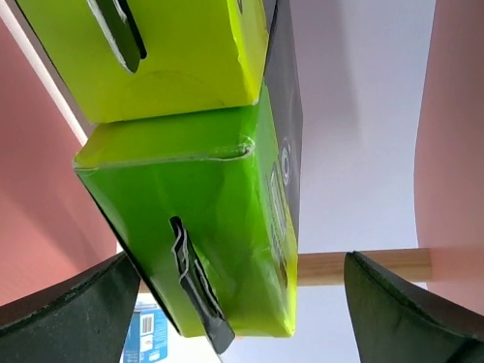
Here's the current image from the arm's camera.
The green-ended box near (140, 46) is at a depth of 9.4 centimeters.
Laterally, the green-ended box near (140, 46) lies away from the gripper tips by 2.4 centimeters to the left.
